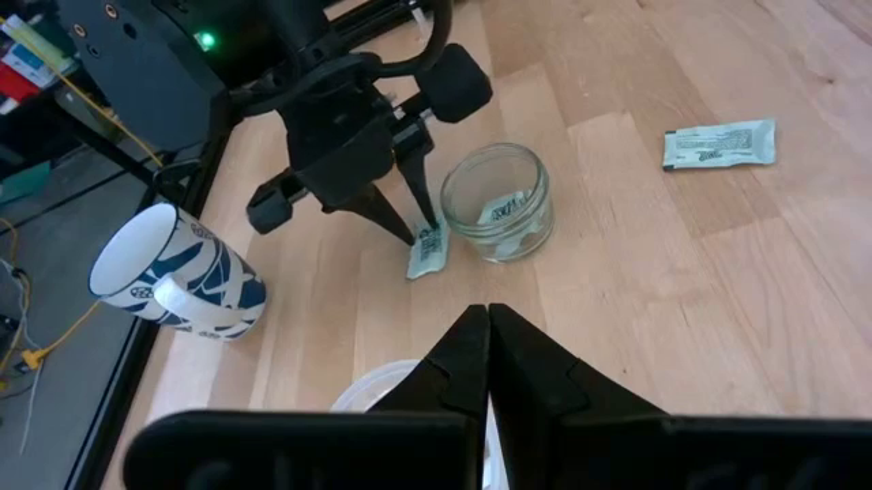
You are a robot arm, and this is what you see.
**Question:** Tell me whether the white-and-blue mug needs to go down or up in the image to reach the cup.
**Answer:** up

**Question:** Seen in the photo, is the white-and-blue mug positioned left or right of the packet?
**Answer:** left

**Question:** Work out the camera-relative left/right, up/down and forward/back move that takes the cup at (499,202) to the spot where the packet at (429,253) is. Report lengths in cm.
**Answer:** left 5.0 cm, down 3.7 cm, forward 2.5 cm

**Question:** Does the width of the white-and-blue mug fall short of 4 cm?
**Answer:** nope

